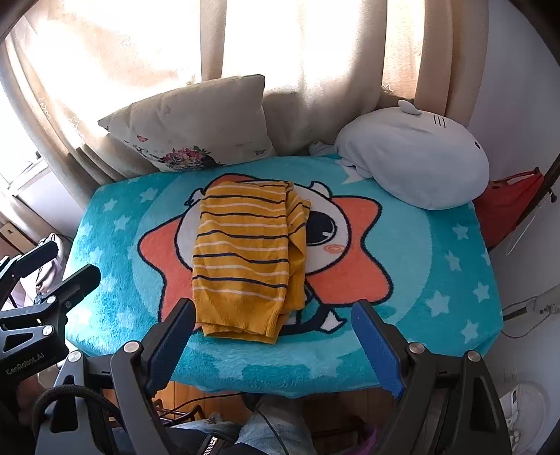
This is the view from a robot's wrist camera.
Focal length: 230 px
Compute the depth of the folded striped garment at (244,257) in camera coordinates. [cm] 35.2 cm
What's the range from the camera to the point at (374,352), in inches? 3.5 in
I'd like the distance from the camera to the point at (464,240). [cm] 39.8 cm
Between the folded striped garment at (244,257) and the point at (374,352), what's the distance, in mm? 282 mm
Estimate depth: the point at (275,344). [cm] 32.7 cm
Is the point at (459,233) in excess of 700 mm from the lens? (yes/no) No
